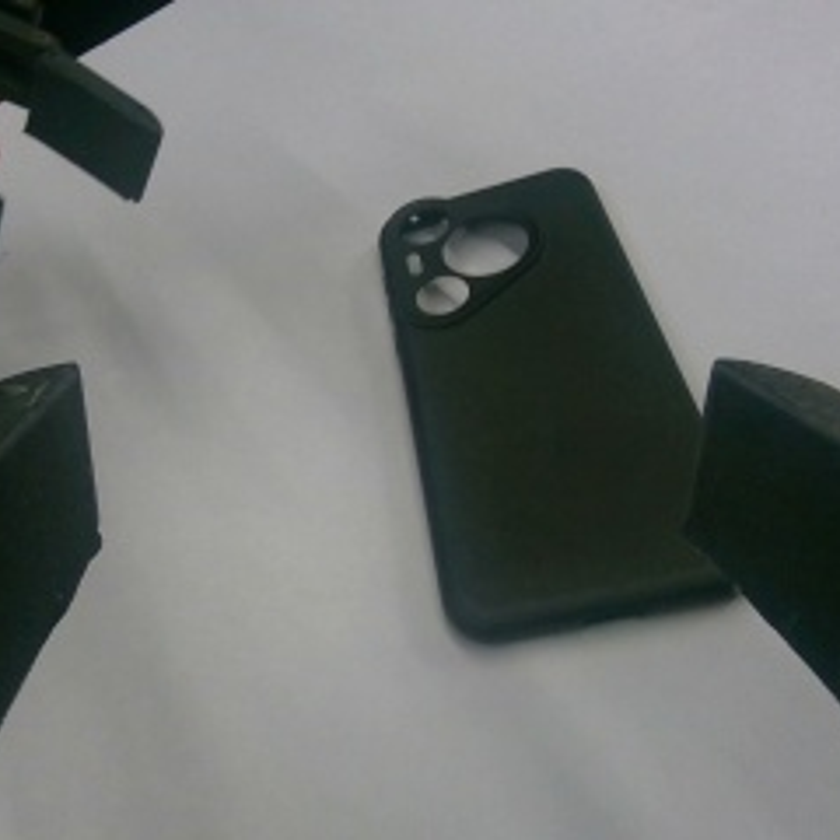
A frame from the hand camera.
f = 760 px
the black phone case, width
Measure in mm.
75
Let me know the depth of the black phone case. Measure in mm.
220
